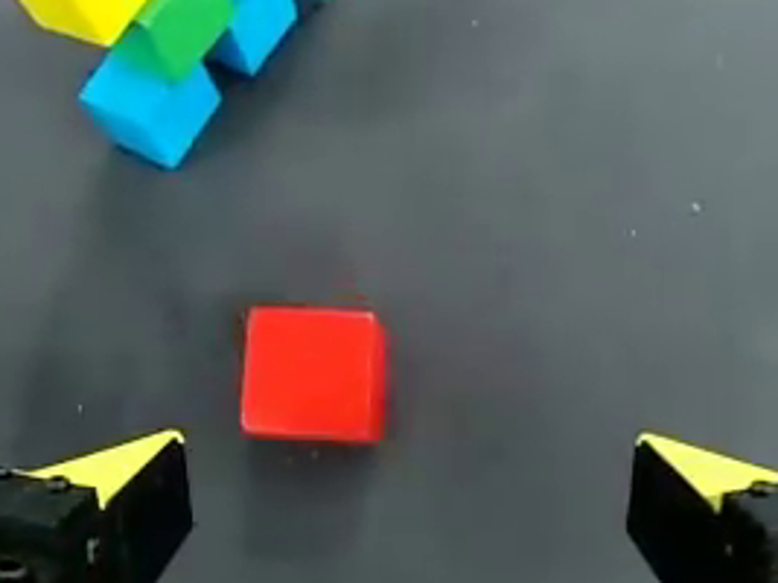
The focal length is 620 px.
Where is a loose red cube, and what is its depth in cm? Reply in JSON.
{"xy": [316, 374], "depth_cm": 14.0}
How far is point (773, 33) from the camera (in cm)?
20.4
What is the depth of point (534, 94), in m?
0.20
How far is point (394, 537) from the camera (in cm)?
15.1
